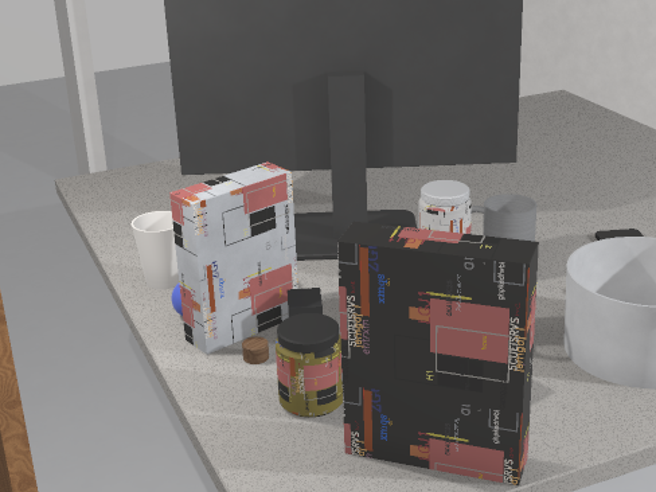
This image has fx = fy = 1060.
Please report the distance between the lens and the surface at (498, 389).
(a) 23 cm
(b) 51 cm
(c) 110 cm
c
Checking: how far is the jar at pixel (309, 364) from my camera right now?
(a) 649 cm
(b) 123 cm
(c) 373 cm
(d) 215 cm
b
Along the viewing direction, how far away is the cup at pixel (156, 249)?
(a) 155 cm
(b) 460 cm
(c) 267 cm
a
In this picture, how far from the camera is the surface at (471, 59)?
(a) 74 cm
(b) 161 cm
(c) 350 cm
b
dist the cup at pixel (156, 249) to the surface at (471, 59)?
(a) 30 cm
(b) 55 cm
b
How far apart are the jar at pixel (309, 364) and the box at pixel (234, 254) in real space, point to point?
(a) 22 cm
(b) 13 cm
a
